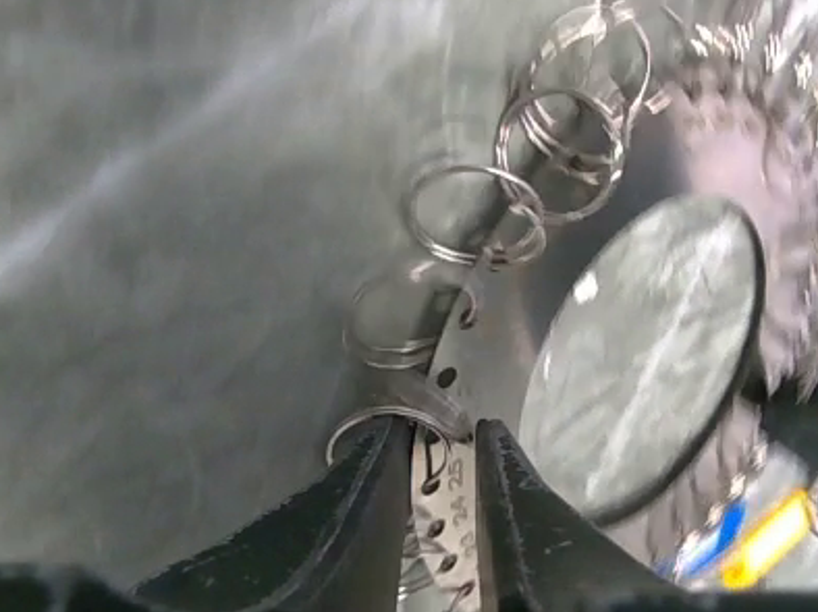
the yellow-tagged key forward offset from the jaw tips along the gripper's pointing direction (metres) ... 0.050
the yellow-tagged key L-R distance from jaws (metres; positive means right) ... +0.117
